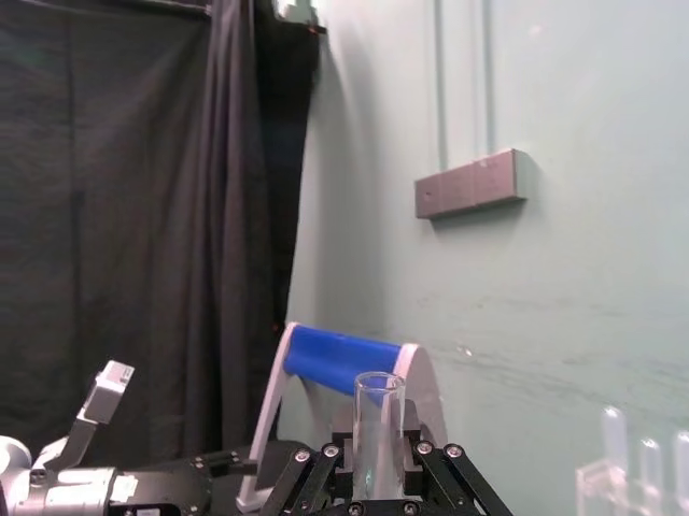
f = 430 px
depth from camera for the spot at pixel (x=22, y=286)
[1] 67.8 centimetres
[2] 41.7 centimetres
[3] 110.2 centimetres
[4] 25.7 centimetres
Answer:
3
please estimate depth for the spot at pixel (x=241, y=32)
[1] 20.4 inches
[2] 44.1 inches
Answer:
2
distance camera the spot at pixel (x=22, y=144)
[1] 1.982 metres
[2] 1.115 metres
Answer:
2
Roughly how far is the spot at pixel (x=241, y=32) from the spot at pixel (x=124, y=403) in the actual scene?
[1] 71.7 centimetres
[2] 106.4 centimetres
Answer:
2
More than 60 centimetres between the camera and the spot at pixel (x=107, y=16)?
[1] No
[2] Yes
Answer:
2
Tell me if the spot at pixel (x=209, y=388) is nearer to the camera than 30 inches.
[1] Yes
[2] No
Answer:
2
